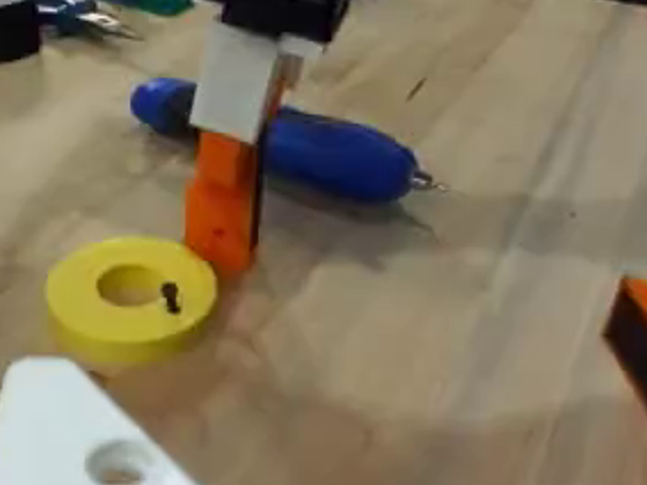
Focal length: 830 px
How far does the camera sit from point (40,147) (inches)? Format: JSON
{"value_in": 22}

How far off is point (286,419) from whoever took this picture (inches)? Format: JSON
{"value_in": 15}

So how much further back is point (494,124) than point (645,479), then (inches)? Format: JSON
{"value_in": 11}

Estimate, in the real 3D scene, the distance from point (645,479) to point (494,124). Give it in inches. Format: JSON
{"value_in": 13}

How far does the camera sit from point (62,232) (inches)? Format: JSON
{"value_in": 19}

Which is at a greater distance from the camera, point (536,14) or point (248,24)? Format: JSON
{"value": "point (536,14)"}

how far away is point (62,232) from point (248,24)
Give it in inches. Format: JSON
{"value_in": 8}

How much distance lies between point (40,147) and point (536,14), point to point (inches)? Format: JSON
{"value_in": 21}

